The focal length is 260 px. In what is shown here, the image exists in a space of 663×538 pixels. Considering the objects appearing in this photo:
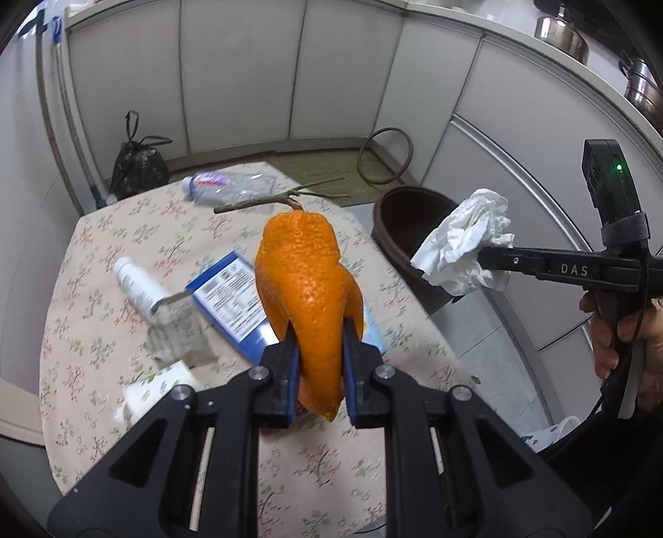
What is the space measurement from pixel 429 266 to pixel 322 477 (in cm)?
25.2

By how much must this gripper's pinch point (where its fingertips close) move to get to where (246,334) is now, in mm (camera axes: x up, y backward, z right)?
(-51, -148, -86)

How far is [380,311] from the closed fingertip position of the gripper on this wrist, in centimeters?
23.9

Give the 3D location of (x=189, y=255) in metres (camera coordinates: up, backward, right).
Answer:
(0.008, -0.357, -0.201)

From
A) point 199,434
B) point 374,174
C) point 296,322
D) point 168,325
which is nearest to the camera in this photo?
point 199,434

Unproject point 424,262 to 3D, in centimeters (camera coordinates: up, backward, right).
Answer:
(-0.2, -17.9, 7.7)

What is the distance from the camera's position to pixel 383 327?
336mm

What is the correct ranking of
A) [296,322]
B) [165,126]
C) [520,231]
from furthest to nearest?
[165,126] → [520,231] → [296,322]

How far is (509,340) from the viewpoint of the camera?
631 millimetres

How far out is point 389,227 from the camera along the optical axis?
573 millimetres

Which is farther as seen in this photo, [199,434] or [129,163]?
[129,163]

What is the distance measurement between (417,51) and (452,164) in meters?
0.463

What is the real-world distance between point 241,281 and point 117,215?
31.1cm

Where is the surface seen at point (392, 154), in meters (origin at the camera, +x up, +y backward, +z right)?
(0.451, -0.993, 0.307)

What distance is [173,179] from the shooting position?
823 millimetres

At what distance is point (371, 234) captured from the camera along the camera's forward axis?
448 millimetres

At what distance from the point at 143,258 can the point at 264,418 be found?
1.252 ft

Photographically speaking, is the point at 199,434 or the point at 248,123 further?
the point at 248,123

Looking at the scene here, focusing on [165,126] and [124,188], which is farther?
[165,126]

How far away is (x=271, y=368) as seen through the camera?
7.8cm

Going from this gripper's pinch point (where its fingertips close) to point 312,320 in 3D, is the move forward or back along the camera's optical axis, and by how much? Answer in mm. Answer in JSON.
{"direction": "back", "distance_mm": 35}

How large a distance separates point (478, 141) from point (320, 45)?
0.619 meters

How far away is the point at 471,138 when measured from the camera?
2.008 feet

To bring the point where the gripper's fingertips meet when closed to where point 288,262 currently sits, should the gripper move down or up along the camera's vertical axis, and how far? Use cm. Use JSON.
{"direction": "up", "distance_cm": 3.4}

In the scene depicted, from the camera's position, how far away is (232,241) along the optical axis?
38.6 cm

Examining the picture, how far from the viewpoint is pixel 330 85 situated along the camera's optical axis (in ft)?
2.649

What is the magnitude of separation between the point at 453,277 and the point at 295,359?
147 mm
